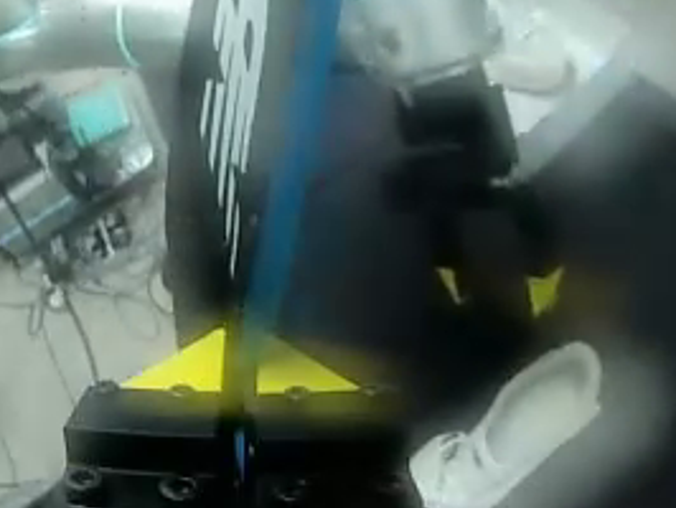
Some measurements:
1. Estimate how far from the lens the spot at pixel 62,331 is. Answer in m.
1.774 meters
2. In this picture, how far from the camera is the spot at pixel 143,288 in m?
1.772 meters
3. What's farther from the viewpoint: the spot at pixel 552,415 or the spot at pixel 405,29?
the spot at pixel 552,415
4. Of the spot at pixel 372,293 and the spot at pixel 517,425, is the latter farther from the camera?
no
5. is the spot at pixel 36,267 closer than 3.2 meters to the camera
yes
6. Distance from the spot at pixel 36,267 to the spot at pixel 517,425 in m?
2.025 meters
